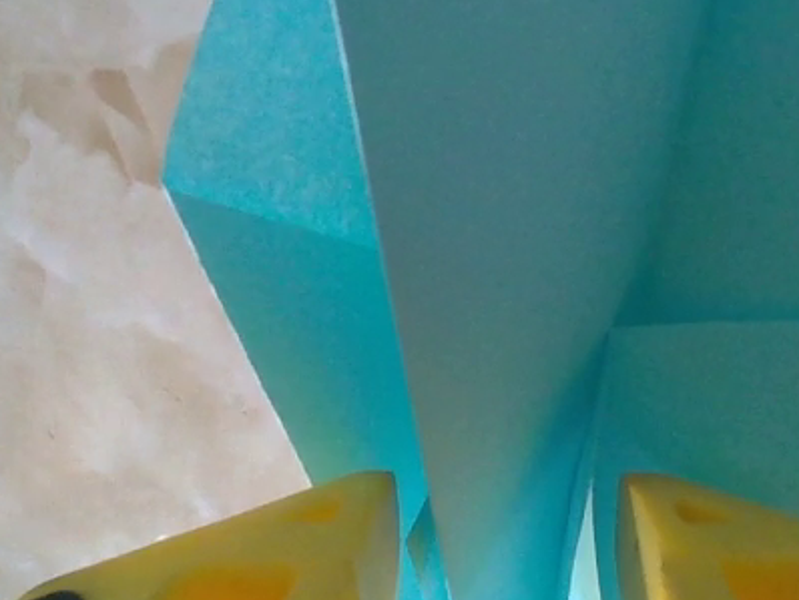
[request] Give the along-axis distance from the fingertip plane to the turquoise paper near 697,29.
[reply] 25 millimetres
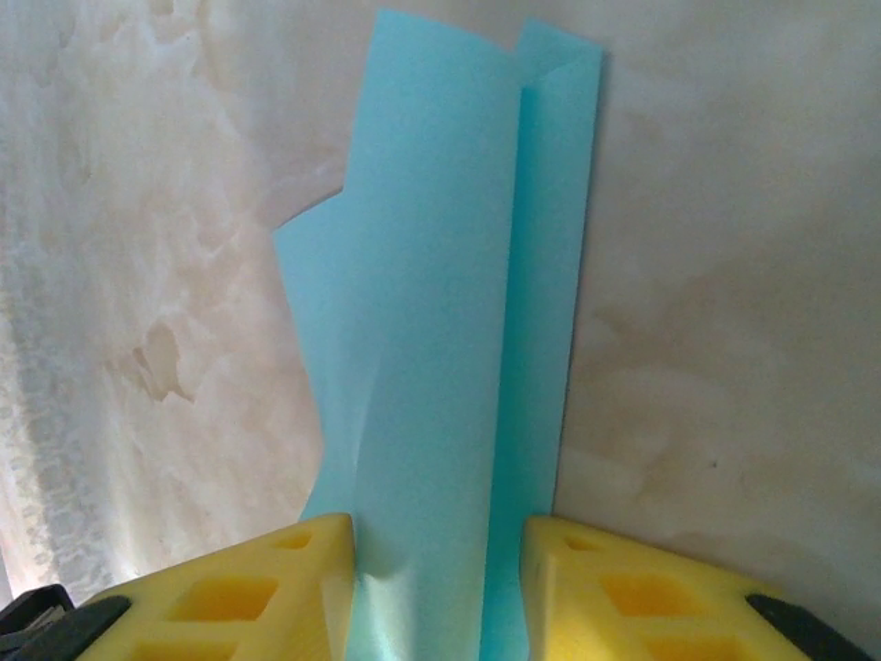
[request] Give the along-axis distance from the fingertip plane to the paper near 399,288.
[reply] 22 millimetres
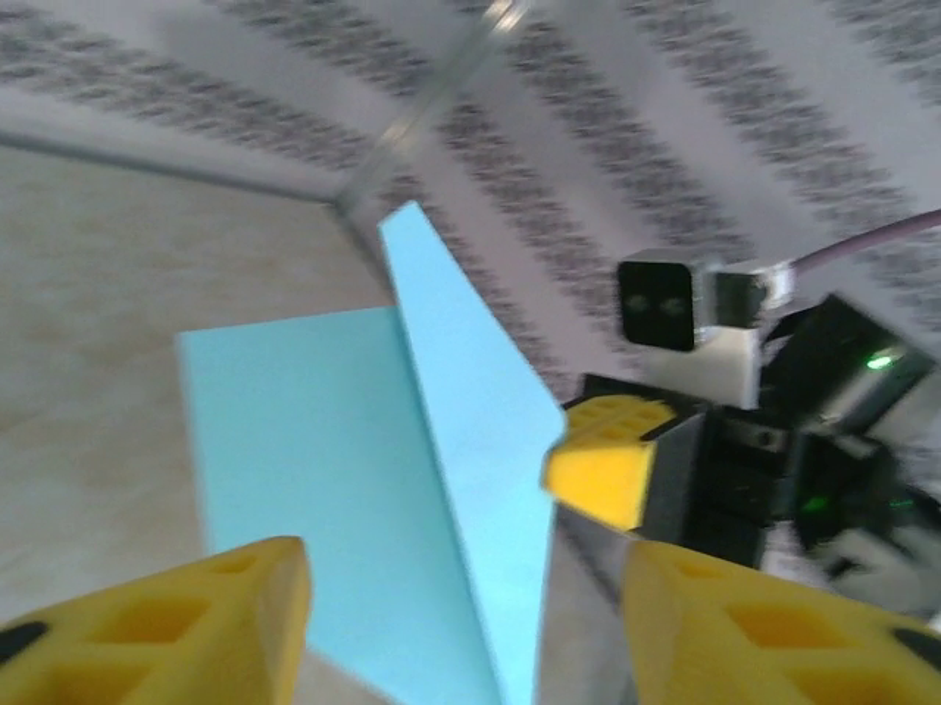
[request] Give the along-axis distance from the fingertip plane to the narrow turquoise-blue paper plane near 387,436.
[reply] 104 millimetres
